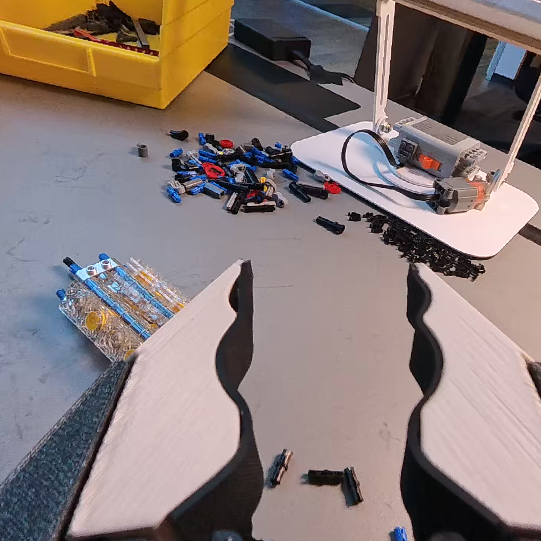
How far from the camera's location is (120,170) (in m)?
0.378

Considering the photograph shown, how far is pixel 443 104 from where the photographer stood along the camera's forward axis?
2.470 meters

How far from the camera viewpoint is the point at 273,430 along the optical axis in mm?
204

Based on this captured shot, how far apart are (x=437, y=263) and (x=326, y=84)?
383 millimetres

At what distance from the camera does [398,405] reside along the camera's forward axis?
21.9 centimetres

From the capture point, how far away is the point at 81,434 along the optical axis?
0.260 feet

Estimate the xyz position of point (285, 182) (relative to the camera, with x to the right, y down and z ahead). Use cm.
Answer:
(2.0, -7.4, 39.4)

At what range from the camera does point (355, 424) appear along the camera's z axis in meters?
0.209

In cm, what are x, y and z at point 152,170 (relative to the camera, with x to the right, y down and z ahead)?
(-9.0, -7.8, 38.1)

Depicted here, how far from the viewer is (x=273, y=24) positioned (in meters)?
0.697

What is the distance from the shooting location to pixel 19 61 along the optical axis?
18.14 inches

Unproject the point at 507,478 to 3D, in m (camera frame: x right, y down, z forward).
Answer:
(0.038, 0.034, 0.060)

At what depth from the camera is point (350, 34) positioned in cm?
381.6
